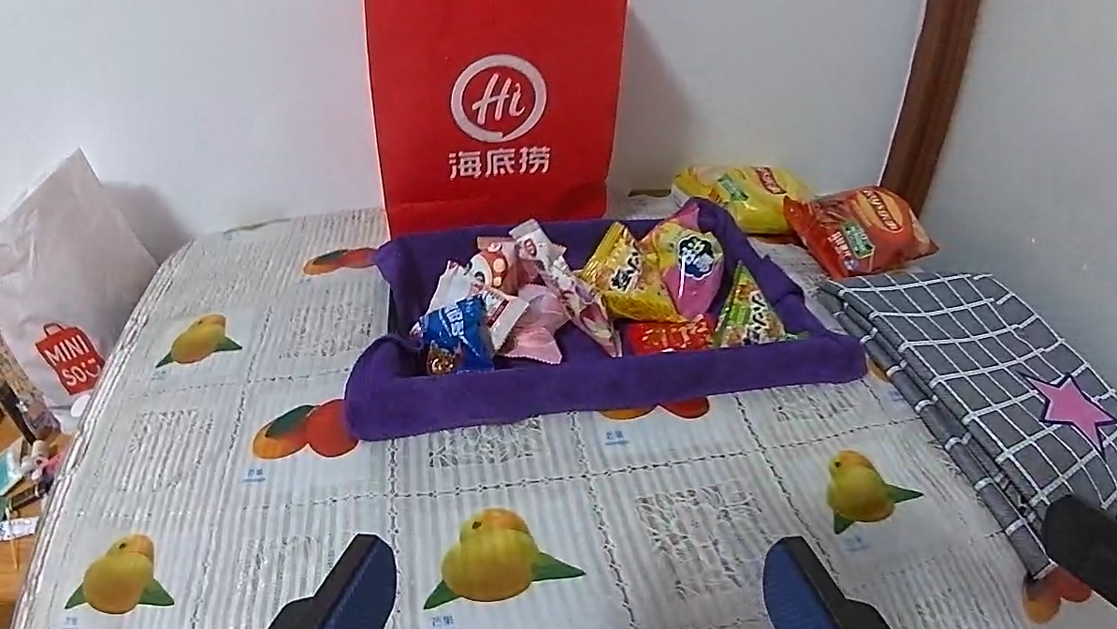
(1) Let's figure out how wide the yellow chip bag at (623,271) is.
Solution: 0.052 m.
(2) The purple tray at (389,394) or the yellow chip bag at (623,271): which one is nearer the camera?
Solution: The purple tray.
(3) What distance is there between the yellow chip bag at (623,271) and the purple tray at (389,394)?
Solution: 0.195 m.
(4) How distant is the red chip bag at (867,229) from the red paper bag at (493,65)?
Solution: 0.421 m.
